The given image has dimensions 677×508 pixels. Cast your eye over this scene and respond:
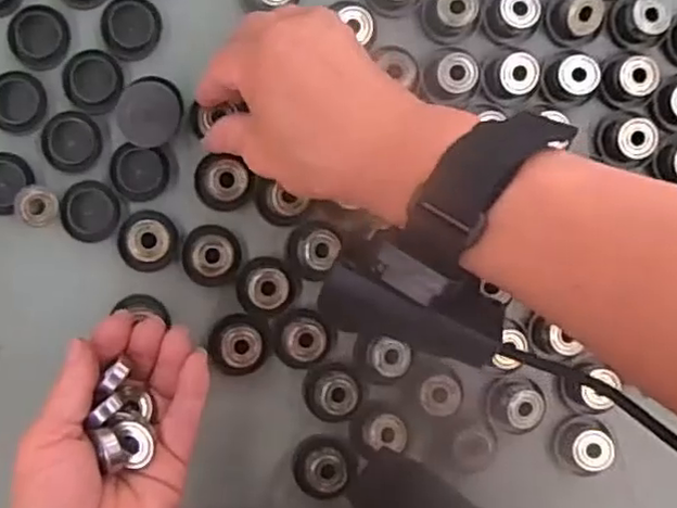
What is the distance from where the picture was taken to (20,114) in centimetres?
32.7

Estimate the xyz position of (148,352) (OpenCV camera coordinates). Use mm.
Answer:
(-89, 46, 307)

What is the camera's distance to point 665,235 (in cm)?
24.0

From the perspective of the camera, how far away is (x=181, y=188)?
0.356 m

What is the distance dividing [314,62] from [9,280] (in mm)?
195

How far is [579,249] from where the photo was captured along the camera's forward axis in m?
0.247

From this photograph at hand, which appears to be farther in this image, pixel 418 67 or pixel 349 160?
pixel 418 67

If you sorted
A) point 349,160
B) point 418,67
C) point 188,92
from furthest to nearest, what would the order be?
point 418,67 → point 188,92 → point 349,160

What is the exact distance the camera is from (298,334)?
36.4 cm

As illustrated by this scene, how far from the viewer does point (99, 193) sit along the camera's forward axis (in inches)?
13.22

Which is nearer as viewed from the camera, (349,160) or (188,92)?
(349,160)

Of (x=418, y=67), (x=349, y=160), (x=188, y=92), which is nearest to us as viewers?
(x=349, y=160)

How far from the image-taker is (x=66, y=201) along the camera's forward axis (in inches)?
13.07

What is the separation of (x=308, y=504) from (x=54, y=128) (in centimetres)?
24.2

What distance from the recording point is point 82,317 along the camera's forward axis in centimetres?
34.4

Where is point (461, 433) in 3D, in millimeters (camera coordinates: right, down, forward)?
(61, 97, 395)

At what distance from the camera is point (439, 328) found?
0.279 meters

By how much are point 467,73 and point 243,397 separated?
21.1cm

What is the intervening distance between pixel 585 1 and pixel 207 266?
0.250 metres

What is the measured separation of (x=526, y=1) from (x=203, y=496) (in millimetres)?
316

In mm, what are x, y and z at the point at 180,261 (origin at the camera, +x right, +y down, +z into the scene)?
(-84, 4, 353)

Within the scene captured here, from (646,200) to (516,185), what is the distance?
0.123 ft
